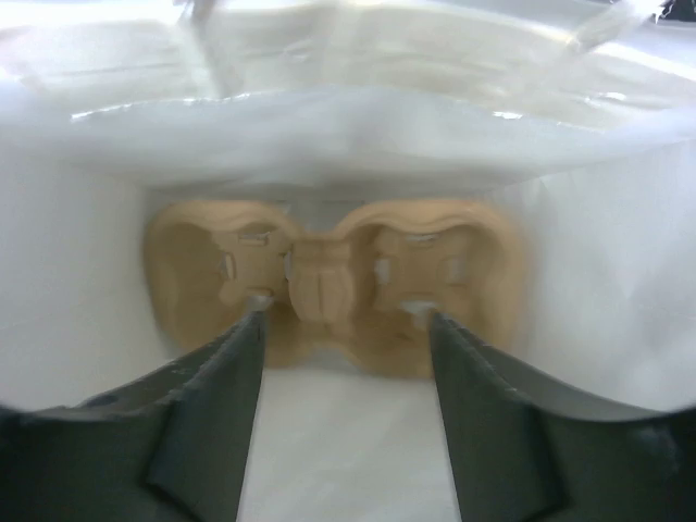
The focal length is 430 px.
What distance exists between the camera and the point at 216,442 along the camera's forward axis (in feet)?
0.311

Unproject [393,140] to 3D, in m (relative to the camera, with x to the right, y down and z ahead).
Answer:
(0.015, -0.047, 0.161)

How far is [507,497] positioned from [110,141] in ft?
0.490

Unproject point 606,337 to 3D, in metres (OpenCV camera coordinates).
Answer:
(0.103, 0.029, 0.171)

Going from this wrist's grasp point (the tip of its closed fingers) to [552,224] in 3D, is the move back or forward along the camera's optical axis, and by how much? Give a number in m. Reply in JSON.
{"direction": "forward", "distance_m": 0.058}

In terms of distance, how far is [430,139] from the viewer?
157 millimetres

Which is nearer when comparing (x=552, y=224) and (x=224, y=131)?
(x=224, y=131)

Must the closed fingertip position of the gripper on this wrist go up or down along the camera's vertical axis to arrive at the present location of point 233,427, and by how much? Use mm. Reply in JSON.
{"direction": "down", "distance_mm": 22}

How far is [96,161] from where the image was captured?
0.535 feet

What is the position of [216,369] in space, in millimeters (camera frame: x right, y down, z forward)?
(-30, 23, 95)

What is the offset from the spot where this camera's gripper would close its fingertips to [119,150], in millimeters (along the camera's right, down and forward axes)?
(-81, -60, 2)

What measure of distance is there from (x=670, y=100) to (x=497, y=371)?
0.076m

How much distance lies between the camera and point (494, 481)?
84mm

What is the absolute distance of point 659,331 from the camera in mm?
143

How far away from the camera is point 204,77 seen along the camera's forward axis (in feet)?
0.323

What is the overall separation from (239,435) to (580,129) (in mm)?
134

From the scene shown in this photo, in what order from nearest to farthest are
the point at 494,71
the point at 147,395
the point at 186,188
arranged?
the point at 147,395, the point at 494,71, the point at 186,188

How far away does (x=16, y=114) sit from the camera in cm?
10.5

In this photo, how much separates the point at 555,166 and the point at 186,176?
173mm

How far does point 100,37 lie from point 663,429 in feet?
0.338

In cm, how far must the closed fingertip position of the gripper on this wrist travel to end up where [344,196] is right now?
15.5

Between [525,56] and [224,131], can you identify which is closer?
[525,56]

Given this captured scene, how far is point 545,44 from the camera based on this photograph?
3.30 inches

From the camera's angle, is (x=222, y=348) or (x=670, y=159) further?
(x=670, y=159)

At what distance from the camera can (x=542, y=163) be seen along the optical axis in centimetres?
17.9

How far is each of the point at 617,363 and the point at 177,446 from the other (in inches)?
6.34

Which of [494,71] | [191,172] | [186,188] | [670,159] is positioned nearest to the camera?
[494,71]
